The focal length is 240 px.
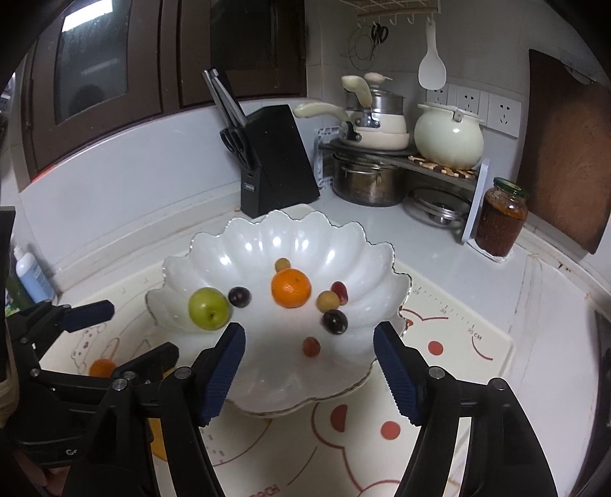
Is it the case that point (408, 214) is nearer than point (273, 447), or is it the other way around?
point (273, 447)

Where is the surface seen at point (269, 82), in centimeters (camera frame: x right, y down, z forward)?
(-10.3, -47.6, 48.1)

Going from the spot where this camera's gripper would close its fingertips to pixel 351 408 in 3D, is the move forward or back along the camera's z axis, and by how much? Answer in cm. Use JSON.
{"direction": "forward", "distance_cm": 6.1}

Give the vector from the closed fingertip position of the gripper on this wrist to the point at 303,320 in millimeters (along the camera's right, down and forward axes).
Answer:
(-7, 31, 139)

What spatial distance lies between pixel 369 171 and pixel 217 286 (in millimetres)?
387

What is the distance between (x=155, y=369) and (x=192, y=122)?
467 mm

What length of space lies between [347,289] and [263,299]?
10.8 centimetres

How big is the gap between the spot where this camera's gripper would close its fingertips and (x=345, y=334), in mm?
131

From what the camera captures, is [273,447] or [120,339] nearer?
[273,447]

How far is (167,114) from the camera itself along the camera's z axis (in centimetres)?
37.6

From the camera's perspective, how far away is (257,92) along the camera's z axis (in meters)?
0.481

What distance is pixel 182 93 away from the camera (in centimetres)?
36.8

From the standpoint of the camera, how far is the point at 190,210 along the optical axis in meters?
0.462

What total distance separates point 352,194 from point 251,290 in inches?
13.75

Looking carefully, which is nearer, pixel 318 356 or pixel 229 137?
pixel 318 356

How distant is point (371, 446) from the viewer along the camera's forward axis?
15.7 centimetres

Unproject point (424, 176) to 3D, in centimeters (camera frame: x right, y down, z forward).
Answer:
(29.9, -22.3, 52.8)

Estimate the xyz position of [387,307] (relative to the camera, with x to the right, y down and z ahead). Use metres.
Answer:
(0.083, 0.047, 0.236)

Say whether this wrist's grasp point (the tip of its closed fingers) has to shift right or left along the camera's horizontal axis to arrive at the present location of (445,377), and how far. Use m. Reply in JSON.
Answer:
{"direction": "right", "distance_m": 0.047}

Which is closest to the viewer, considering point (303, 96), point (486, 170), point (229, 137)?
point (486, 170)

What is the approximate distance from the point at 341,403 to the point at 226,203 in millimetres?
471

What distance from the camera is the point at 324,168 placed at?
0.583 m

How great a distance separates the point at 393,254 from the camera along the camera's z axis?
0.263 metres

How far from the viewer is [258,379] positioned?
0.689ft

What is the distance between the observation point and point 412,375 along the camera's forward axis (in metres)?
0.070

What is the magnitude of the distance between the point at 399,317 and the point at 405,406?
0.139m

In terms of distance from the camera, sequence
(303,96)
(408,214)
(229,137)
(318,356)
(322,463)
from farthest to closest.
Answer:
1. (303,96)
2. (408,214)
3. (229,137)
4. (318,356)
5. (322,463)
